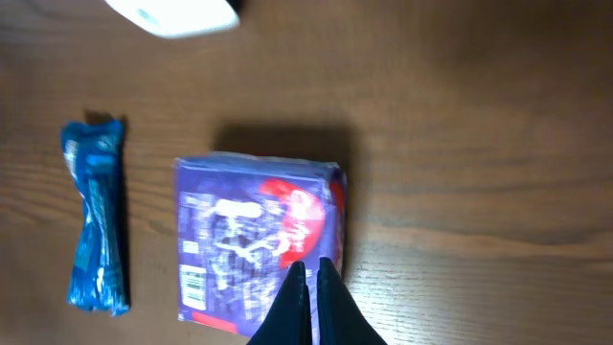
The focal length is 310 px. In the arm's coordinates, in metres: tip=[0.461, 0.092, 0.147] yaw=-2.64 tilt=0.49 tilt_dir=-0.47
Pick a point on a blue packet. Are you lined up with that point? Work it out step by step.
Blue packet: pixel (90, 142)
Going straight down, the gripper lands at: (360, 213)
Offset right in the picture ~ -0.244 m
Offset up in the picture ~ 0.055 m
Picture right, in the arm's axes = (cos(yaw), sin(yaw)) = (cos(-2.64), sin(-2.64)) = (-0.877, -0.481)
Picture up, in the arm's axes = (-sin(yaw), cos(yaw)) = (0.481, -0.877)
Move = offset right * picture right + offset up * picture up = -0.244 * (-0.877, -0.481) + 0.055 * (0.481, -0.877) = (0.240, 0.069) m
Goal = tip + move = (0.461, 0.092) + (0.240, 0.069) = (0.701, 0.161) m
Distance to move = sqrt(0.240**2 + 0.069**2) = 0.250 m
Lined up (within 0.02 m)? 0.250 >= 0.02, so no
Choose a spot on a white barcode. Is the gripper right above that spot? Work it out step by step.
White barcode: pixel (192, 277)
Going straight down, the gripper lands at: (360, 213)
Offset right in the picture ~ -0.113 m
Offset up in the picture ~ -0.046 m
Picture right, in the arm's axes = (cos(yaw), sin(yaw)) = (cos(-2.64), sin(-2.64)) = (-0.877, -0.481)
Picture up, in the arm's axes = (-sin(yaw), cos(yaw)) = (0.481, -0.877)
Move = offset right * picture right + offset up * picture up = -0.113 * (-0.877, -0.481) + (-0.046) * (0.481, -0.877) = (0.077, 0.095) m
Goal = tip + move = (0.461, 0.092) + (0.077, 0.095) = (0.538, 0.187) m
Distance to move = sqrt(0.077**2 + 0.095**2) = 0.122 m
Lined up (within 0.02 m)? 0.122 >= 0.02, so no
